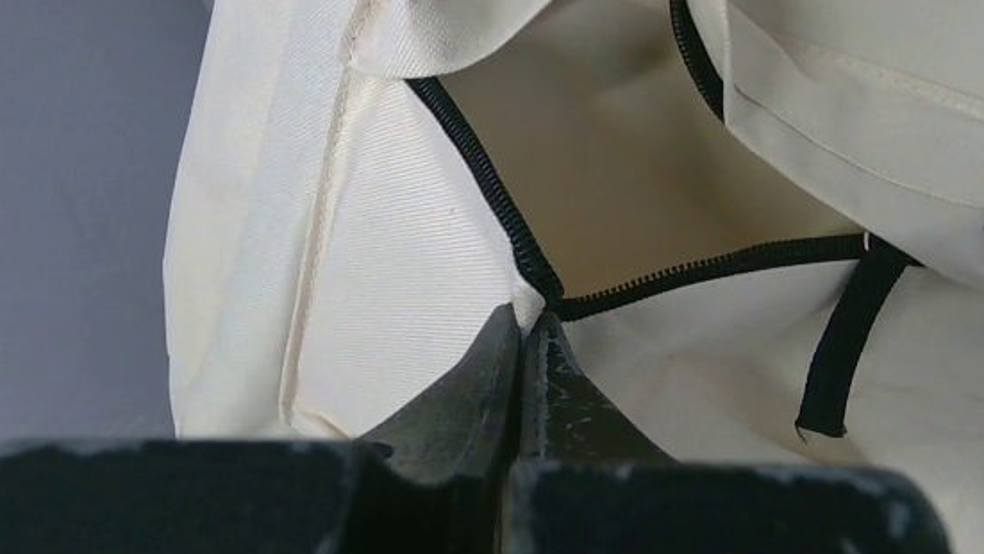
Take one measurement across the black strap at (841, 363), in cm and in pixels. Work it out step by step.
Real size ≈ 6.9 cm
Opposite edges: (814, 432), (890, 245)
Size in pixels = √((890 - 814)² + (432 - 245)²) = 202 px
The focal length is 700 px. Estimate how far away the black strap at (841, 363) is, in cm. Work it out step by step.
Depth = focal length · real size / size in pixels = 700 · 6.9 / 202 = 23.9 cm
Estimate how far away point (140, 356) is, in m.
0.348
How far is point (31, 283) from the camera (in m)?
0.328
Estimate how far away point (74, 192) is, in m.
0.361
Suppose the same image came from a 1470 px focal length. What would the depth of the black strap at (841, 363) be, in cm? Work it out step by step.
Depth = focal length · real size / size in pixels = 1470 · 6.9 / 202 = 50.2 cm
